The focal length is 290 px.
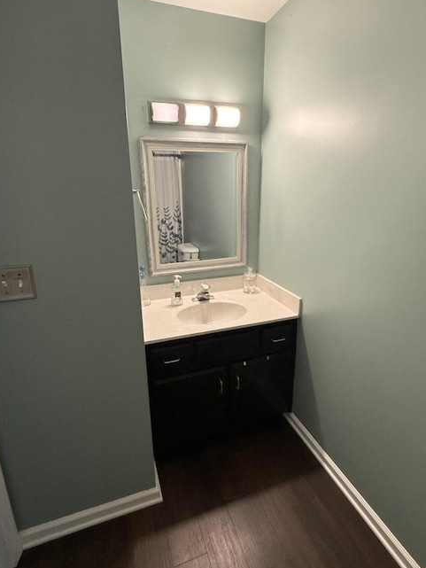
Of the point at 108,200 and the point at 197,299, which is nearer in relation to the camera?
the point at 108,200

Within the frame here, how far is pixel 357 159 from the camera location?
3.92 ft

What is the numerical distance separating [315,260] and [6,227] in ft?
4.52

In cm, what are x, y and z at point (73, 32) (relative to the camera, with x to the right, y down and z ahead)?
(-43, -79, 87)

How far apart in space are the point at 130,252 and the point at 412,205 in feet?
3.46

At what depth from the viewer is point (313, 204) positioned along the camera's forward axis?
4.91ft

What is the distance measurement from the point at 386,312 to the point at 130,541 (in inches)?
59.6

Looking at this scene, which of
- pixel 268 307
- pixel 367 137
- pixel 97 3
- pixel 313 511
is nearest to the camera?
pixel 97 3

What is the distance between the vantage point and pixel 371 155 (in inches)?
44.3

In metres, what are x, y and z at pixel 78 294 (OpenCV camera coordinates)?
(-0.51, 0.03, 1.10)

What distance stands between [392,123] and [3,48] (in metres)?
1.31

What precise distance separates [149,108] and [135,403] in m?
1.59

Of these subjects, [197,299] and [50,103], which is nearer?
[50,103]

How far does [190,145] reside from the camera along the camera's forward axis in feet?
5.86

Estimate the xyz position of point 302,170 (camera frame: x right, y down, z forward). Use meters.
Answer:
(0.50, -0.64, 1.55)

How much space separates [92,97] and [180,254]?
113 cm

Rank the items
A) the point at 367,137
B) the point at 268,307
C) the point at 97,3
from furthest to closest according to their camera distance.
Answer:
the point at 268,307 → the point at 367,137 → the point at 97,3

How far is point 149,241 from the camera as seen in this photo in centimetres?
186

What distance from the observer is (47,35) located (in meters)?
0.86

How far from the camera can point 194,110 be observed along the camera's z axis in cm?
169

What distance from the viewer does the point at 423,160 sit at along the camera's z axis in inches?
36.9

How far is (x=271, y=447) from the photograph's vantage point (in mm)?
1806

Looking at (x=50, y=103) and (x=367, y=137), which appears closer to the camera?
(x=50, y=103)
